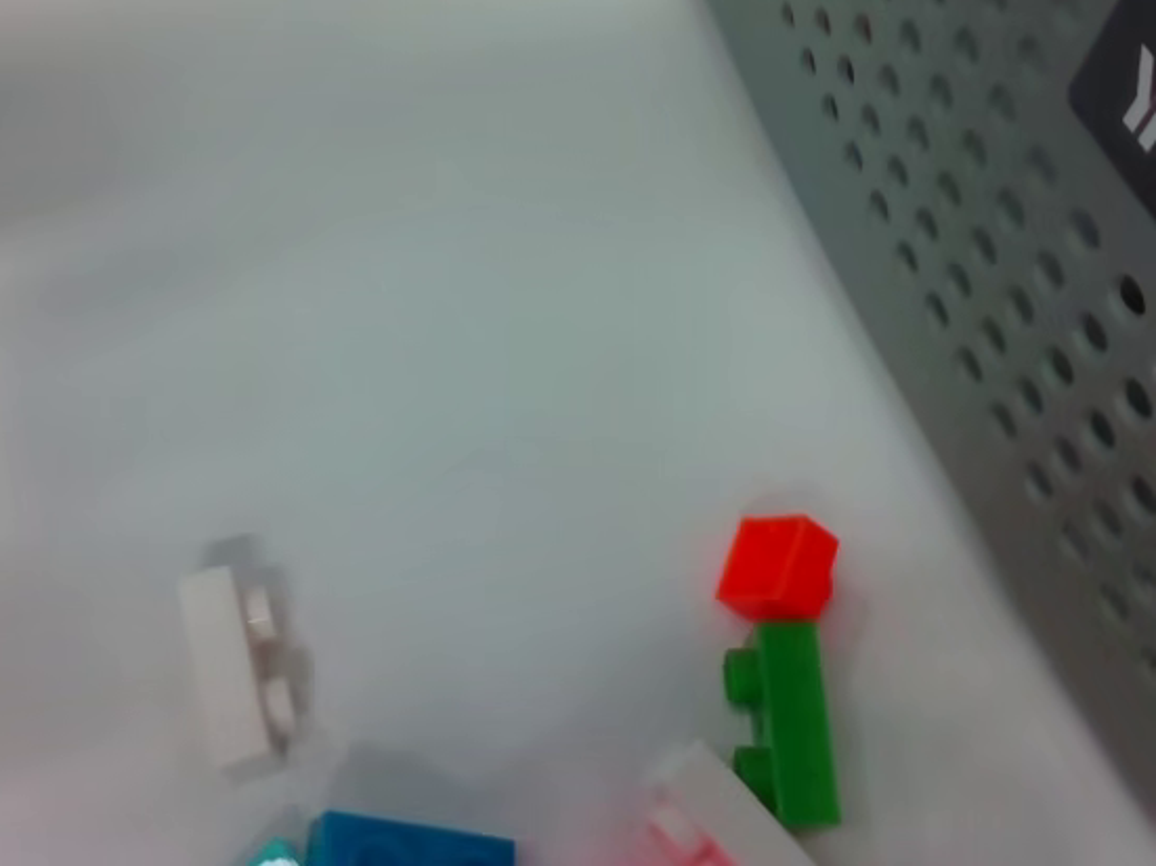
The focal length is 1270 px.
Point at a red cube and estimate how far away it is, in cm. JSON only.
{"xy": [781, 560], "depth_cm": 21.4}
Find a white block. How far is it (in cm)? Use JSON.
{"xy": [212, 609], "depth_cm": 21.4}
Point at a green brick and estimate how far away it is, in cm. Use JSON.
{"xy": [775, 682], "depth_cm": 20.6}
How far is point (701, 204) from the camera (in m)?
0.257
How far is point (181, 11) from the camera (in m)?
0.277
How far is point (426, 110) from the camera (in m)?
0.266
